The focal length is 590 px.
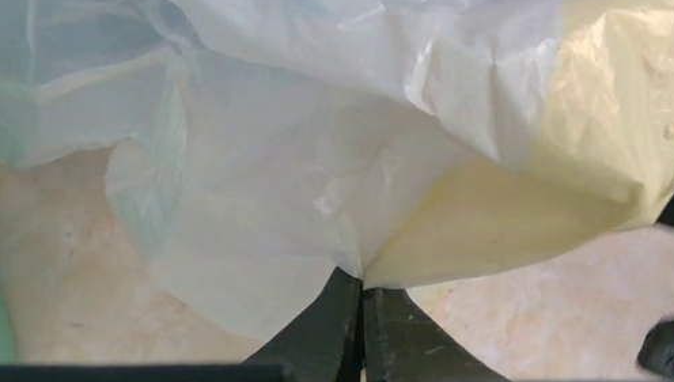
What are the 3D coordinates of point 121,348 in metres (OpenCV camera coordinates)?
(-0.123, 0.090, 0.342)

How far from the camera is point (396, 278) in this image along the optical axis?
5.22 inches

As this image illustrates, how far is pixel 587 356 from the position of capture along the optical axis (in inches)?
15.49

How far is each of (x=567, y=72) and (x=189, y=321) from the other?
30.6cm

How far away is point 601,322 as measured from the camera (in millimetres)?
406

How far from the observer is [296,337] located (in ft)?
0.30

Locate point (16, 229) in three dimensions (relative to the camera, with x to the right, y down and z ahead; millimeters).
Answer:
(-192, 23, 361)

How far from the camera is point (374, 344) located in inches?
3.47

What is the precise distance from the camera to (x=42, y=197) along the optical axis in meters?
0.37

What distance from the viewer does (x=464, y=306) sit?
393 mm

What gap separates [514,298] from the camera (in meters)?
0.40

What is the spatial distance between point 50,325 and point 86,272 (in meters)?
0.04

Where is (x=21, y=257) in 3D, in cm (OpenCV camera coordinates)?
(-18.6, 3.9, 35.4)

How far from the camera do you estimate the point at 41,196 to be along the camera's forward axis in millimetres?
372
